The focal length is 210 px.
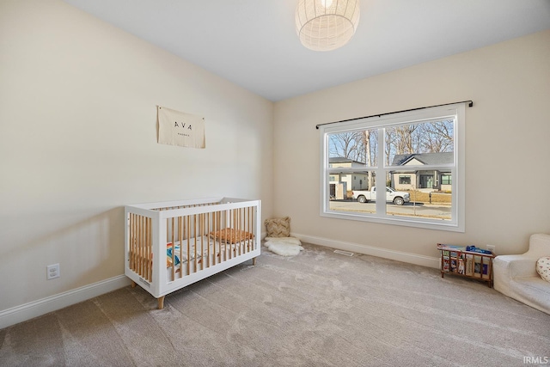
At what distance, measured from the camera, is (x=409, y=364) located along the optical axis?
1203 mm

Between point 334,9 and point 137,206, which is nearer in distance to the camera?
point 334,9

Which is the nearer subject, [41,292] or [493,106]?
[41,292]

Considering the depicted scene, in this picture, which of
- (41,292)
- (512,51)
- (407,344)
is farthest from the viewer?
(512,51)

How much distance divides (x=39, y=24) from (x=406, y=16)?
293 centimetres

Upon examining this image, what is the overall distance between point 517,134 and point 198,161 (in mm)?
3416

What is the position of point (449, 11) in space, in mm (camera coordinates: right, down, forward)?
(1451, -1426, 1770)

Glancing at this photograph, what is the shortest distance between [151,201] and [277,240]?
194 centimetres

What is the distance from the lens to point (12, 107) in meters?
1.51

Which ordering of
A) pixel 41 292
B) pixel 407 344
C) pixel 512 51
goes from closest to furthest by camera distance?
pixel 407 344
pixel 41 292
pixel 512 51

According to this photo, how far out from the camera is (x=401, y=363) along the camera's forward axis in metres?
1.21

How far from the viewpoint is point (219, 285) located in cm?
209

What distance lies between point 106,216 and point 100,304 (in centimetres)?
73

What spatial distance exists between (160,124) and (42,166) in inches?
39.3

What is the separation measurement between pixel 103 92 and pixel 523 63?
399 cm

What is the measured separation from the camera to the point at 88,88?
1.84 m

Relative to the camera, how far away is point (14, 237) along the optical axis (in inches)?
60.0

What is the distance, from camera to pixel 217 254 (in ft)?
7.18

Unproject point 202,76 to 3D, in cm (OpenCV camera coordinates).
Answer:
(-92, -136, 271)

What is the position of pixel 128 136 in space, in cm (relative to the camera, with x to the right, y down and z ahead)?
(-143, -46, 208)

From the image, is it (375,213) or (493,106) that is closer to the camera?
(493,106)

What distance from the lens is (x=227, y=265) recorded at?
2250mm

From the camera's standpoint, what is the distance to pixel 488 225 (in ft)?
7.36
